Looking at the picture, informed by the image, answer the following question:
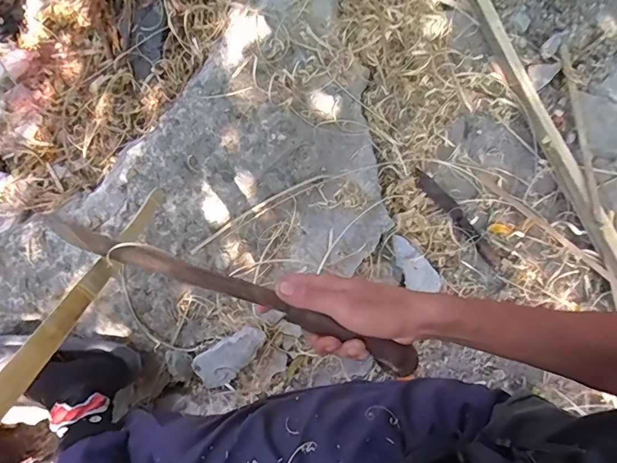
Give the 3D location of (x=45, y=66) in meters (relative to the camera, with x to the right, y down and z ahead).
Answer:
(-0.670, -0.420, 1.080)

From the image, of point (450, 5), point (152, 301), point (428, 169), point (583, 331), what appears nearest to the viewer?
point (583, 331)

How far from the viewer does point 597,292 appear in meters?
0.871

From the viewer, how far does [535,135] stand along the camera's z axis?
0.936 meters

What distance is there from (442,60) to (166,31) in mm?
638

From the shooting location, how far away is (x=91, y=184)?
967mm

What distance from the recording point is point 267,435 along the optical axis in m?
0.534

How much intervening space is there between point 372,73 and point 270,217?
39.4 centimetres

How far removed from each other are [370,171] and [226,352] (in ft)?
1.461

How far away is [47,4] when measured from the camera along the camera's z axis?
115.3cm

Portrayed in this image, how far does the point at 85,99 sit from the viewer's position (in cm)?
102.9

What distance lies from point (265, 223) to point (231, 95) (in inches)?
10.38

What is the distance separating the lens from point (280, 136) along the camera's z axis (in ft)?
2.776

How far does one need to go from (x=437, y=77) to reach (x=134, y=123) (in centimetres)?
68.3

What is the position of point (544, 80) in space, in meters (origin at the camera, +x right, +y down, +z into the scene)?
(0.513, -0.330, 0.960)

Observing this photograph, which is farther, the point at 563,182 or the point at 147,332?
the point at 563,182

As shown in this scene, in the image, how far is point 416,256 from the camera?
827 mm

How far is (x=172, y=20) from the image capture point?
0.994 meters

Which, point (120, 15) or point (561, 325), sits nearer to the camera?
point (561, 325)

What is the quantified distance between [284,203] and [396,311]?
50.6cm

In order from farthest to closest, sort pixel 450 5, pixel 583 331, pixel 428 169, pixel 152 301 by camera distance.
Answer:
pixel 450 5
pixel 428 169
pixel 152 301
pixel 583 331

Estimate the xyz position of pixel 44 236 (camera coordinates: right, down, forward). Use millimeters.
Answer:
(-514, 10, 824)

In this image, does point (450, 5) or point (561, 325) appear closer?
point (561, 325)
